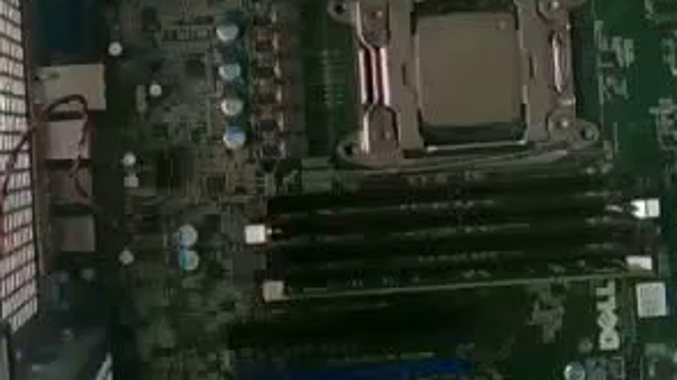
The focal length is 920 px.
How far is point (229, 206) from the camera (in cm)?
35.6
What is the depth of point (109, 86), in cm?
35.6
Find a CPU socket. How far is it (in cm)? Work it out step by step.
Pixel: (466, 72)
Opposite edges: (360, 77), (572, 61)
Size in pixels = sqrt((572 - 360)**2 + (77 - 61)**2) = 213 px
Real size ~ 8.3 cm
Distance from the camera = focal length * real size / size in pixels = 920 * 8.3 / 213 = 35.8 cm
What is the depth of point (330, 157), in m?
0.357
